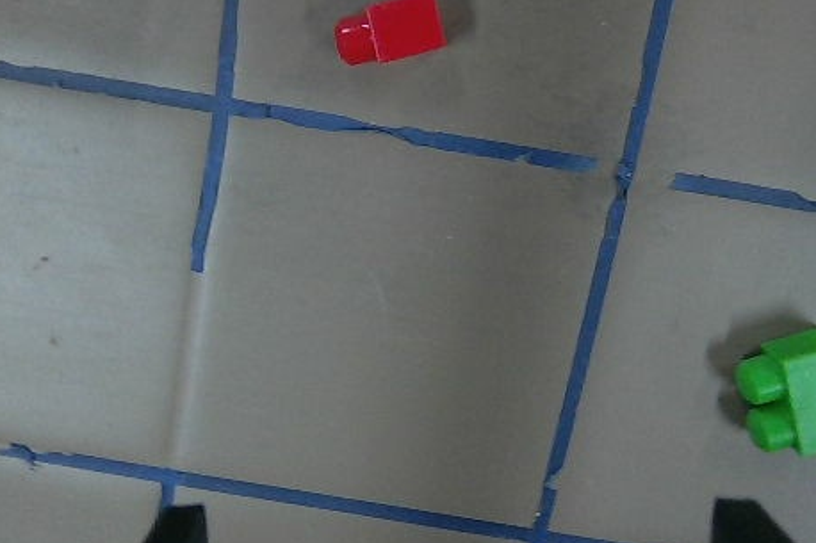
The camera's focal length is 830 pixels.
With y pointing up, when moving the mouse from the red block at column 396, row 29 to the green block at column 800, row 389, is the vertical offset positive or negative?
negative
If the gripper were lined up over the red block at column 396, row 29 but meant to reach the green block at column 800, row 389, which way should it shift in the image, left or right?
right
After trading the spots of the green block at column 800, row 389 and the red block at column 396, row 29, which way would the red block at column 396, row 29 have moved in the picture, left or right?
right
